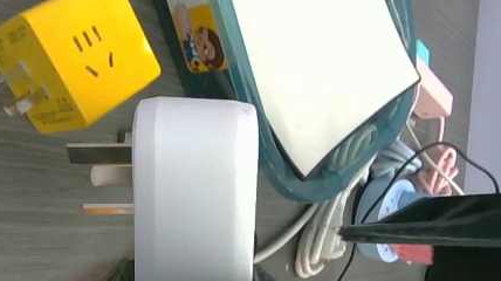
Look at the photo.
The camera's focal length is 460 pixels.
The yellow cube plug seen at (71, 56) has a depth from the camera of 0.221 m.
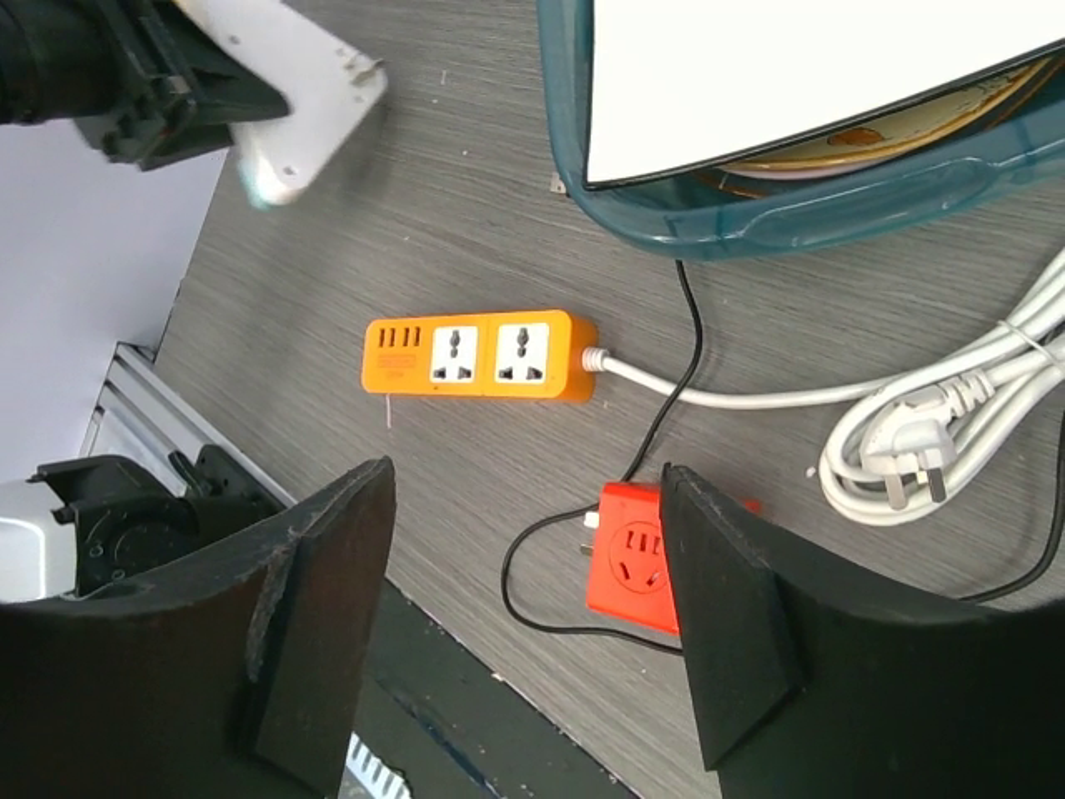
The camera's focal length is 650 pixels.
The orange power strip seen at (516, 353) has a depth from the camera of 0.369 m.
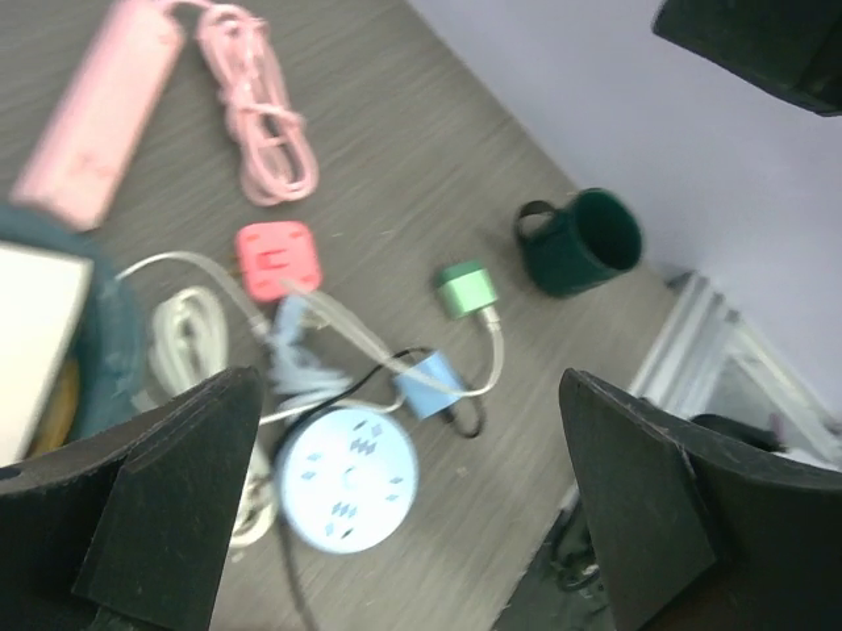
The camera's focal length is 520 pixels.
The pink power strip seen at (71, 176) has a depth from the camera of 0.347 m.
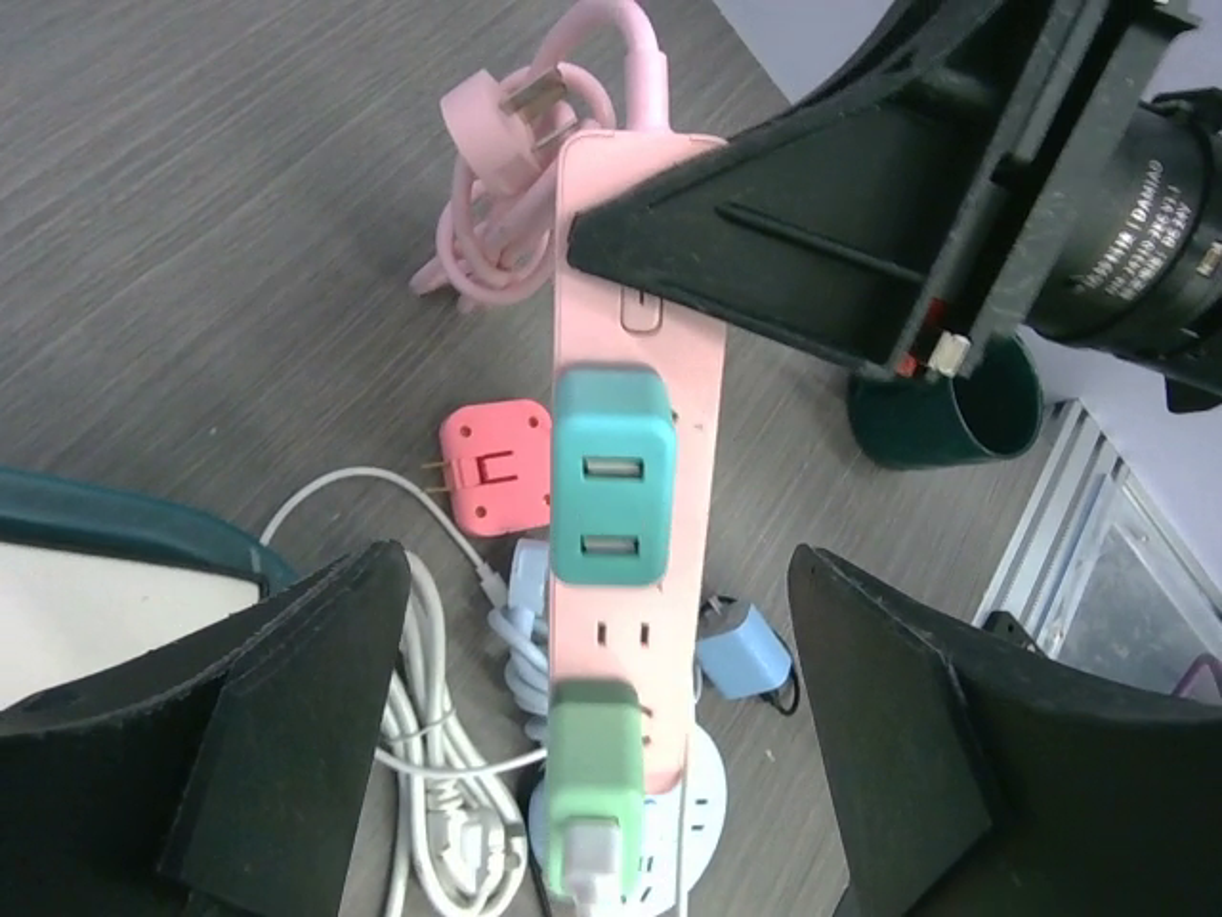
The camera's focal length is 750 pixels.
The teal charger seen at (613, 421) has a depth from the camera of 0.158 m.
